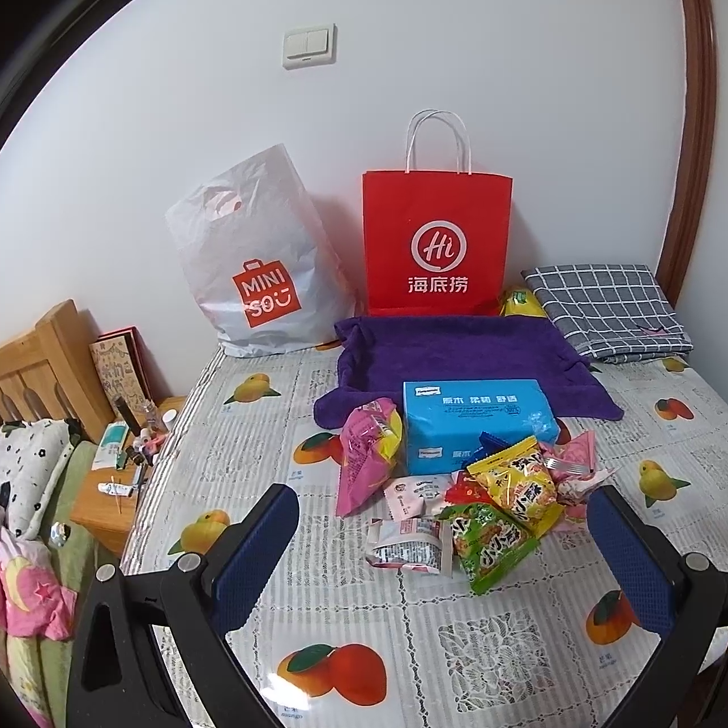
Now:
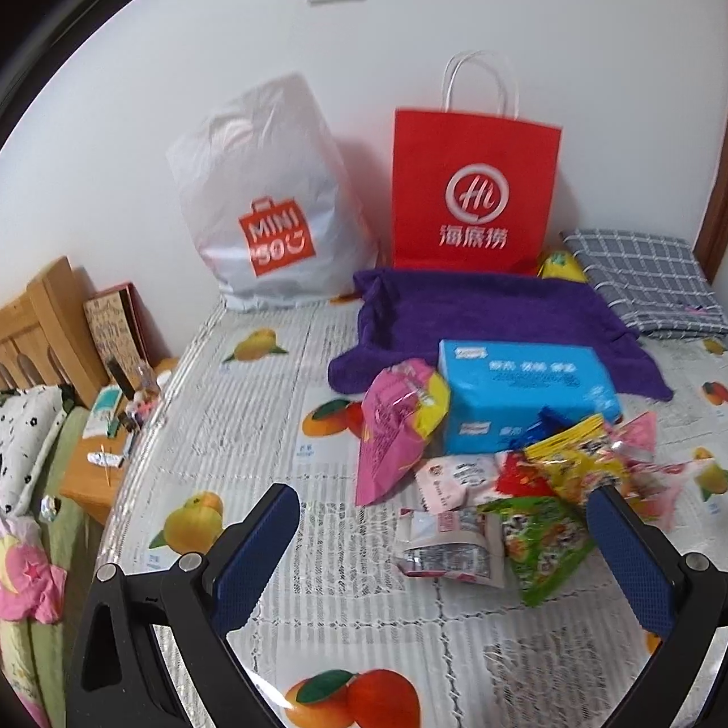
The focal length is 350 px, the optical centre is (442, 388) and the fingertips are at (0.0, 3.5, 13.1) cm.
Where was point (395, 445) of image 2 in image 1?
[365, 467]
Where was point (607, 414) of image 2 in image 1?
[545, 435]
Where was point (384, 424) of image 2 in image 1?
[356, 451]
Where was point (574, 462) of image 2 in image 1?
[506, 476]
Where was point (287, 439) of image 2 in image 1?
[281, 467]
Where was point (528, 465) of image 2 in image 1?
[471, 480]
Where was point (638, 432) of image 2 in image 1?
[574, 450]
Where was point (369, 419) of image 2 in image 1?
[346, 448]
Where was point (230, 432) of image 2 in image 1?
[233, 462]
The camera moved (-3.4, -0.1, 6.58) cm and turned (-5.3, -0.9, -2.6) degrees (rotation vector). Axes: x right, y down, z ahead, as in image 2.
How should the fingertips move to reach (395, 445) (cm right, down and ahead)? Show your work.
Match in image 1: (365, 467)
Lens distortion: too large to triangulate
Estimated depth ~ 24.5 cm
Right of the camera = (x - centre x) * depth / focal length = (395 - 442) * 24.5 / 350 = -3.3 cm
Down from the camera = (y - centre y) * depth / focal length = (445 - 388) * 24.5 / 350 = 4.0 cm
From the fingertips = (right, down, depth) - fingertips = (-3.3, 4.0, 24.5) - (0.0, 3.5, 13.1) = (-3.3, 0.5, 11.4) cm
Is that point where the fingertips would close? no
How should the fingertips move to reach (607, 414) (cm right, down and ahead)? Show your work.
Match in image 1: (545, 435)
Lens distortion: too large to triangulate
Estimated depth ~ 27.7 cm
Right of the camera ~ 14.3 cm
Down from the camera ~ 2.2 cm
From the fingertips = (right, down, depth) - fingertips = (14.3, 2.2, 27.7) - (0.0, 3.5, 13.1) = (14.3, -1.3, 14.6) cm
Is that point where the fingertips would close? no
